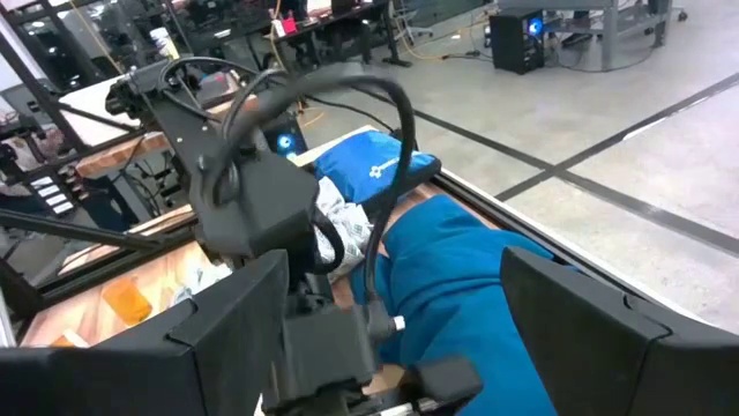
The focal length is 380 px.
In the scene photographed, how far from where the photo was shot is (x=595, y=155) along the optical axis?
6.934 feet

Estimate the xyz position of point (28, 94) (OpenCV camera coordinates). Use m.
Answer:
(-1.385, -0.461, 1.516)

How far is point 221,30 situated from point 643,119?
369.9cm

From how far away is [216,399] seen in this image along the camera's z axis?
0.067 metres

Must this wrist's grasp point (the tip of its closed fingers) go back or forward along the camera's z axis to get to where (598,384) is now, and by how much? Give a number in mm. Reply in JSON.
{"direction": "back", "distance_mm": 40}

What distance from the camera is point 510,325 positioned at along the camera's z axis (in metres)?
0.317

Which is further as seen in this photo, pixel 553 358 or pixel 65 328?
pixel 65 328

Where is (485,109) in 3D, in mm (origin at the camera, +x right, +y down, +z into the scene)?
(945, -790, 3019)

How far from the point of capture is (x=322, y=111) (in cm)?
406.6

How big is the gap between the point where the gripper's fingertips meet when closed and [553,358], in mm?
43

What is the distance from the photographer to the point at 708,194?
1645 millimetres

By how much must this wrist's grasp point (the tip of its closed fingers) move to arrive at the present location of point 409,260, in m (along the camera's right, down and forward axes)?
(0.034, 0.039, 0.295)

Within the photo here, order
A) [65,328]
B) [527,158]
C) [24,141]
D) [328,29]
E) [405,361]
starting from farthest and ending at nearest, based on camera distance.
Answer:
[328,29], [527,158], [24,141], [65,328], [405,361]

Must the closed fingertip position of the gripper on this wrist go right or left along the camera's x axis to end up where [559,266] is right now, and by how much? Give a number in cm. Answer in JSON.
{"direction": "right", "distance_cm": 3.5}

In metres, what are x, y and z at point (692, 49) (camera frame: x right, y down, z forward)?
(2.493, -1.215, 2.860)

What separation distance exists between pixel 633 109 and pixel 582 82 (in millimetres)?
635

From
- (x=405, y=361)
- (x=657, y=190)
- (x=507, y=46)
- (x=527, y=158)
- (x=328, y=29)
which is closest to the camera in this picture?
(x=405, y=361)

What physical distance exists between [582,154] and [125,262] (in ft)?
7.426

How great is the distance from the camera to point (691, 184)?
67.92 inches

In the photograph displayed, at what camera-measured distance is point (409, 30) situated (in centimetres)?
514.6

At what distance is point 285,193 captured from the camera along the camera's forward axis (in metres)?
0.198

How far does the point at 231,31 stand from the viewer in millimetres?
3778

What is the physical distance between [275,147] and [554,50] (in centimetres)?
270.0

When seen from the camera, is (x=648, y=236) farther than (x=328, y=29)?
No

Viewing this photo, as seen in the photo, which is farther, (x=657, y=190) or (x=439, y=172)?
(x=657, y=190)

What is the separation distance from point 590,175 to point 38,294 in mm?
2235

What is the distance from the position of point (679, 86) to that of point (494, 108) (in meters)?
1.180
